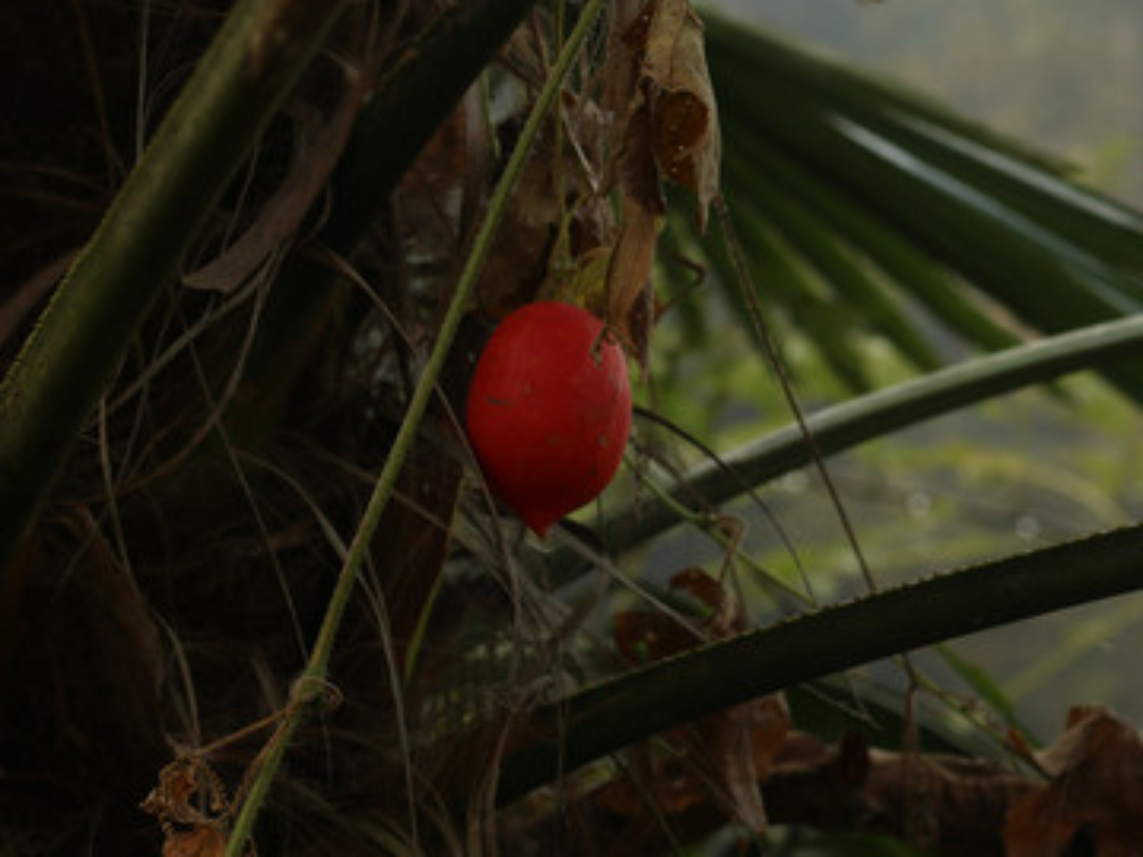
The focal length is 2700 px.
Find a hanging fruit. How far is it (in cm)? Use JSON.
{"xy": [550, 411], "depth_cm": 70.7}
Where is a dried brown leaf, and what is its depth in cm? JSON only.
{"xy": [636, 239], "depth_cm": 70.1}
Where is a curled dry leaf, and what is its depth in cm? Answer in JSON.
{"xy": [677, 93], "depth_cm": 68.5}
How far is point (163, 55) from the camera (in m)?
0.807
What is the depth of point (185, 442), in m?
0.782
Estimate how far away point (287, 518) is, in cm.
80.7
